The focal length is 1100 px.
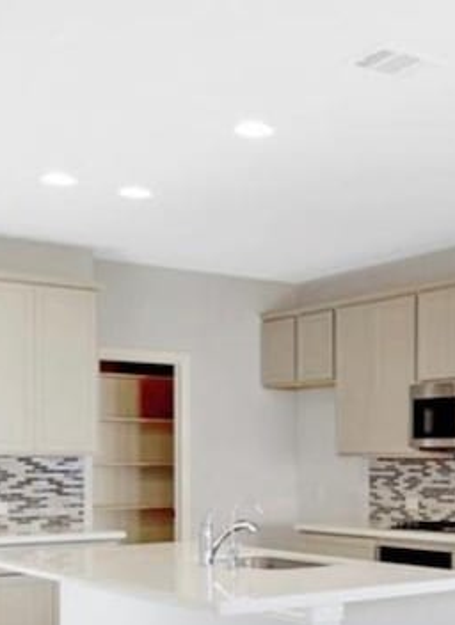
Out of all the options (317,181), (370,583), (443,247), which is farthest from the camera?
(443,247)

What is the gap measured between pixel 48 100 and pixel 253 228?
234cm

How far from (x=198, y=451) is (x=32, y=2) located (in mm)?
4659

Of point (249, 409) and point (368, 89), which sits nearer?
point (368, 89)

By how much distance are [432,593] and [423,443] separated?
2.95m

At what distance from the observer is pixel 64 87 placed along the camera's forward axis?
4022 mm

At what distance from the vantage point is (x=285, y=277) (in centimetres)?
794

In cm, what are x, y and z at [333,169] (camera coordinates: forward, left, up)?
(509, -48, 64)

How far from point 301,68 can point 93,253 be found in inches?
133

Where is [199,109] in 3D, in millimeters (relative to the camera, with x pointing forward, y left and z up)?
(4262, 98, 751)

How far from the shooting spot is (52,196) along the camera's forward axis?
5616 millimetres

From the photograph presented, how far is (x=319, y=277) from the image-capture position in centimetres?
791

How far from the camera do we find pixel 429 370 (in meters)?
6.57

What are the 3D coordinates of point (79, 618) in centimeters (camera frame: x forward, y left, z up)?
(476, 66, -136)

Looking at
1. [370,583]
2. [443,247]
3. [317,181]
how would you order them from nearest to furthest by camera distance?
[370,583] < [317,181] < [443,247]

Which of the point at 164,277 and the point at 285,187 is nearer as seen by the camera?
the point at 285,187

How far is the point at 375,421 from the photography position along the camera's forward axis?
274 inches

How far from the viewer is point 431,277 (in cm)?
701

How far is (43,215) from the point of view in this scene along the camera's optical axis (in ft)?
19.8

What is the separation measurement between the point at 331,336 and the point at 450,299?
1109 millimetres

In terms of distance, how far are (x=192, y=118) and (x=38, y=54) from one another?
827mm

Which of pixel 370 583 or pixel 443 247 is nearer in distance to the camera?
pixel 370 583

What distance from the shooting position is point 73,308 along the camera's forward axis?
654cm
